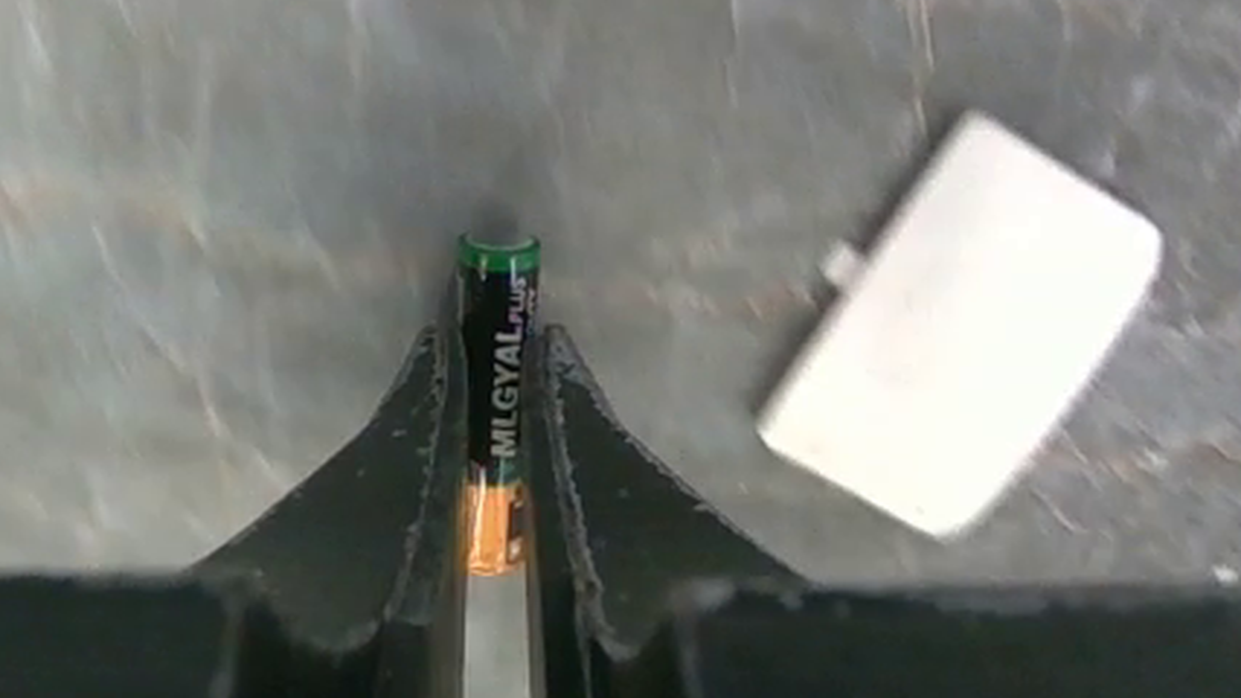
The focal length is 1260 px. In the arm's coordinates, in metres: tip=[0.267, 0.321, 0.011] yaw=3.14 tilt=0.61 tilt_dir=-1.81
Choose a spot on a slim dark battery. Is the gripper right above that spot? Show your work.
Slim dark battery: pixel (498, 350)
Where the gripper would land: (491, 333)
Offset right in the image ~ -0.002 m
Offset up in the image ~ 0.006 m
Image right, in the arm's axes = (cos(yaw), sin(yaw)) = (cos(3.14), sin(3.14)) = (-1.000, 0.002)
Image up, in the arm's axes = (-sin(yaw), cos(yaw)) = (-0.002, -1.000)
Move = offset right * image right + offset up * image up = -0.002 * (-1.000, 0.002) + 0.006 * (-0.002, -1.000) = (0.002, -0.006) m
Goal = tip + move = (0.267, 0.321) + (0.002, -0.006) = (0.269, 0.315) m
Distance to move = sqrt(0.002**2 + (-0.006)**2) = 0.006 m
Lined up (within 0.02 m)? 0.006 < 0.02, so yes
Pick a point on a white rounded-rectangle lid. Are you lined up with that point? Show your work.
White rounded-rectangle lid: pixel (960, 362)
Where the gripper would land: (491, 333)
Offset right in the image ~ 0.059 m
Offset up in the image ~ -0.006 m
Image right, in the arm's axes = (cos(yaw), sin(yaw)) = (cos(3.14), sin(3.14)) = (-1.000, 0.002)
Image up, in the arm's axes = (-sin(yaw), cos(yaw)) = (-0.002, -1.000)
Move = offset right * image right + offset up * image up = 0.059 * (-1.000, 0.002) + (-0.006) * (-0.002, -1.000) = (-0.059, 0.006) m
Goal = tip + move = (0.267, 0.321) + (-0.059, 0.006) = (0.208, 0.327) m
Distance to move = sqrt((-0.059)**2 + 0.006**2) = 0.059 m
Lined up (within 0.02 m)? 0.059 >= 0.02, so no
